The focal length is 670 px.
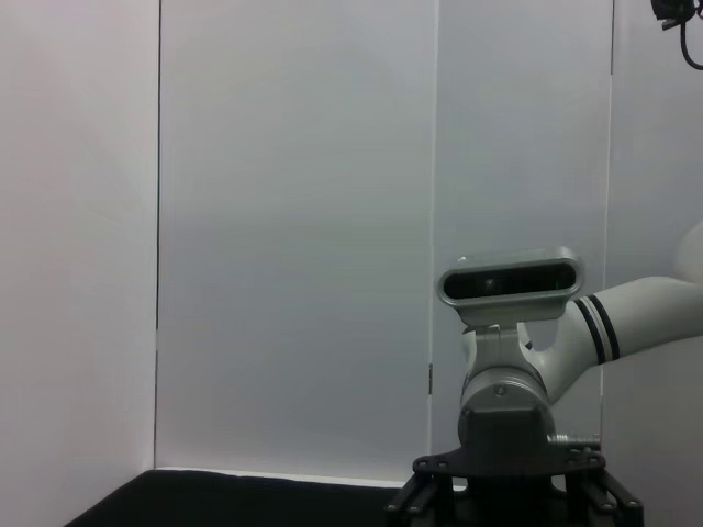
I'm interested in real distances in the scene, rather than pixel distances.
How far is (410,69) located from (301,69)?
0.14m

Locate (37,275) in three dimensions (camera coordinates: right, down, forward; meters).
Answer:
(-0.318, 0.009, 0.701)

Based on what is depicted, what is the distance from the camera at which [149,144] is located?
2.975 ft

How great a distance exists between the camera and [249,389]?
919 mm

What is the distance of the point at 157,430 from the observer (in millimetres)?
932

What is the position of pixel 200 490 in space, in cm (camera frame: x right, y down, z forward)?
(-18.5, 28.9, 86.8)

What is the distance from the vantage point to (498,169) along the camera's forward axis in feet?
2.87

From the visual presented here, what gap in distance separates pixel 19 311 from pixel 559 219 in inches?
25.29

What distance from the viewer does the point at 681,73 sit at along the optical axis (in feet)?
2.77

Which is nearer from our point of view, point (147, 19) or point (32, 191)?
point (32, 191)

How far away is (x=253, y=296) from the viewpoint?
0.92 m

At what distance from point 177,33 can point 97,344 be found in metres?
0.44

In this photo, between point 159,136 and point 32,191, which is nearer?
point 32,191

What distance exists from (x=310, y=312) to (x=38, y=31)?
45.7 centimetres

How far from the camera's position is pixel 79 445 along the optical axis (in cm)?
77.5

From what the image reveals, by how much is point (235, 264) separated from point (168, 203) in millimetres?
126

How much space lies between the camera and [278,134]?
90.7 cm

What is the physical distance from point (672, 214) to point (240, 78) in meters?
0.59

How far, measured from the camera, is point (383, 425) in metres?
0.89

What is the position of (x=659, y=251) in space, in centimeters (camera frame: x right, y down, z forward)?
(39.6, -1.8, 84.8)
